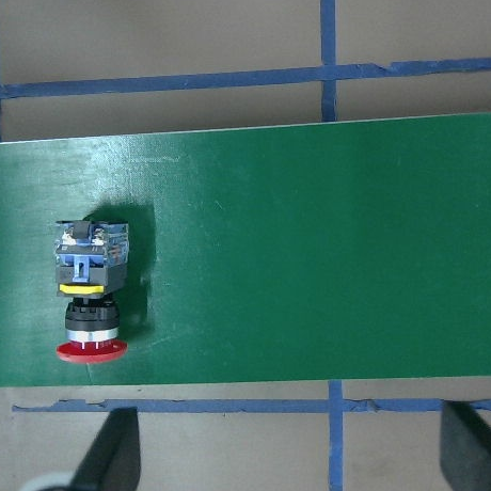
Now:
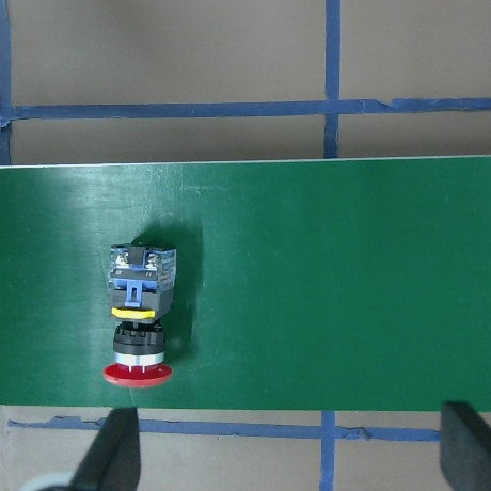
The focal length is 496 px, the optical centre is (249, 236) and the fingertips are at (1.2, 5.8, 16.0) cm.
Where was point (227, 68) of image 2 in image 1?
[219, 37]
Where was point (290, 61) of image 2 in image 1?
[284, 27]
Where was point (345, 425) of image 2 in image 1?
[352, 398]
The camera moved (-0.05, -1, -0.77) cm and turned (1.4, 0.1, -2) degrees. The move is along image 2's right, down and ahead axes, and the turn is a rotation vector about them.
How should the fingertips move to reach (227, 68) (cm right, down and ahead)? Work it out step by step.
Match in image 1: (219, 37)
Lens distortion: small
Without the rotation = (219, 37) rotated by (-1.4, -0.1, 2) degrees = (225, 50)
Disparity in y = 50 - 68 = -18 px
Pixels from centre = 50 - 236 = -186 px
Depth = (focal length * move down - pixels from centre * move ahead) / disparity = (496 * (-1) - (-186) * (-0.77)) / (-18) = (-496 - 143.22) / (-18) = -639.22 / (-18) = 35.5 cm
Right of the camera = (x - centre x) * depth / focal length = (227 - 249) * 35.5 / 496 = -1.6 cm
Down from the camera = (y - centre y) * depth / focal length = (68 - 236) * 35.5 / 496 = -12.0 cm
From the fingertips = (right, down, depth) - fingertips = (-1.6, -12.0, 35.5) - (1.2, 5.8, 16.0) = (-2.8, -17.8, 19.5) cm
Between the fingers? no
